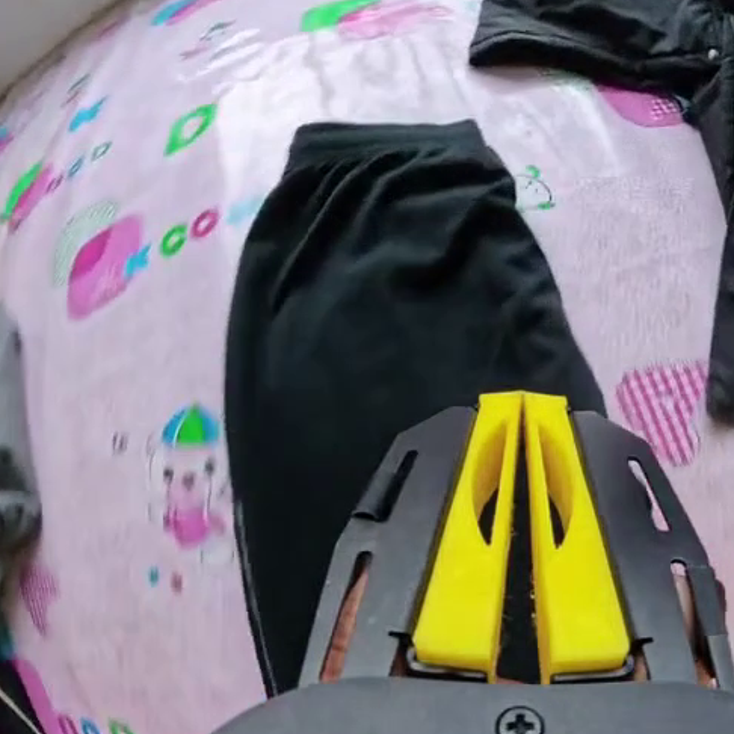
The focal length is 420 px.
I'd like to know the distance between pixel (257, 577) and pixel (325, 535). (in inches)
about 3.0 in
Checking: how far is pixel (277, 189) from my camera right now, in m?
about 0.432 m
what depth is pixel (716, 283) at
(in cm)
about 31.5 cm
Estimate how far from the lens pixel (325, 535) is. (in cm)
about 32.8 cm
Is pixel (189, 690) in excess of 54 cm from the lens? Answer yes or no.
no
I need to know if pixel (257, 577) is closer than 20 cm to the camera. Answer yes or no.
no
